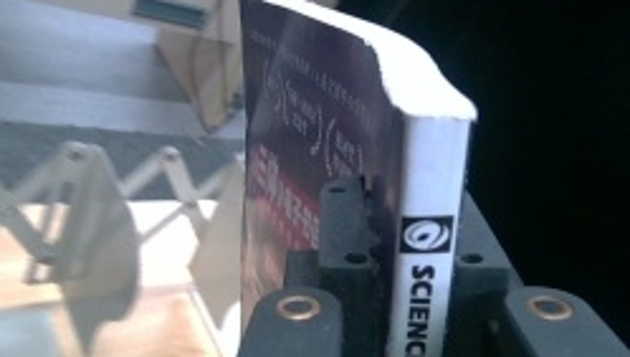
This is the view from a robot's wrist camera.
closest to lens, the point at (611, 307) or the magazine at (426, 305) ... magazine at (426, 305)
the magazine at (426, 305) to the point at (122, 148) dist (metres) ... 1.7
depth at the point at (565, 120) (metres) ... 1.4
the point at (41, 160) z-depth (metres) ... 1.5
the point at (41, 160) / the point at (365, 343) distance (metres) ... 1.6
